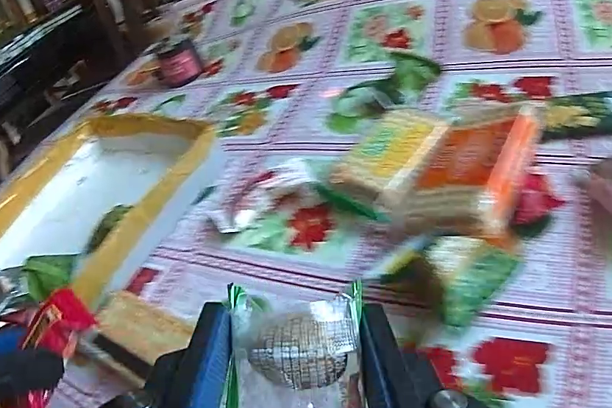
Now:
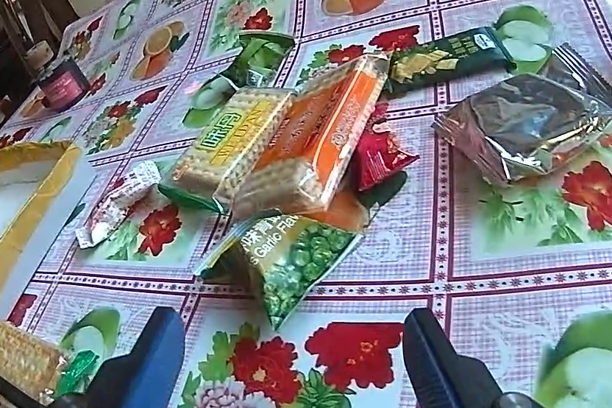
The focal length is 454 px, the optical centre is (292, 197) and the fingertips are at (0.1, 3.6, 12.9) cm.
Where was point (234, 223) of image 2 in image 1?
[405, 234]
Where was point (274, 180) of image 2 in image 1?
[447, 202]
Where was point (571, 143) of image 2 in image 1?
out of view
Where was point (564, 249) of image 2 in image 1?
out of view
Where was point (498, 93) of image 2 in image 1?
out of view
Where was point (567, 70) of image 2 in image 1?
out of view
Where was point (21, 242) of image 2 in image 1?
[150, 215]
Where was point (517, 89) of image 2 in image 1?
out of view
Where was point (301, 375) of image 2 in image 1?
[460, 380]
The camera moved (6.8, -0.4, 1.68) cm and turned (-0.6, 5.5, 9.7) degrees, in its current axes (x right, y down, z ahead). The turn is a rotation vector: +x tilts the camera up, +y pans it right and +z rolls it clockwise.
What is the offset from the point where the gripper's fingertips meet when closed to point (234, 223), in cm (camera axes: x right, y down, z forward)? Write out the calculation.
Match in image 1: (405, 234)
Lens distortion: small
With the camera's turn undone = (405, 234) rotated by (0.6, -5.5, -9.7) degrees = (364, 213)
Disparity in x = 364 − 234 = 130 px
Pixels from centre = 364 − 292 = 72 px
Depth = (focal length × move right − pixels from centre × move ahead) / disparity = (454 × 6.8 − 72 × 1.68) / 130 = (3087.2 − 120.96) / 130 = 2966.24 / 130 = 22.8 cm
Right of the camera = (x − centre x) × depth / focal length = (234 − 292) × 22.8 / 454 = -2.9 cm
Down from the camera = (y − centre y) × depth / focal length = (223 − 197) × 22.8 / 454 = 1.3 cm
Offset = (right, down, depth) − fingertips = (-2.9, 1.3, 22.8) − (0.1, 3.6, 12.9) = (-3.0, -2.3, 9.9) cm
Between the fingers? no
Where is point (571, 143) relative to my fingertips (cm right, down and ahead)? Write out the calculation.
Match in image 1: out of view, so can't triangulate
Estimated depth ≈ 17.4 cm
Right of the camera ≈ 12.4 cm
Down from the camera ≈ -2.4 cm
Offset = (right, down, depth) − fingertips = (12.4, -2.4, 17.4) − (0.1, 3.6, 12.9) = (12.3, -6.0, 4.5) cm
Between the fingers? no
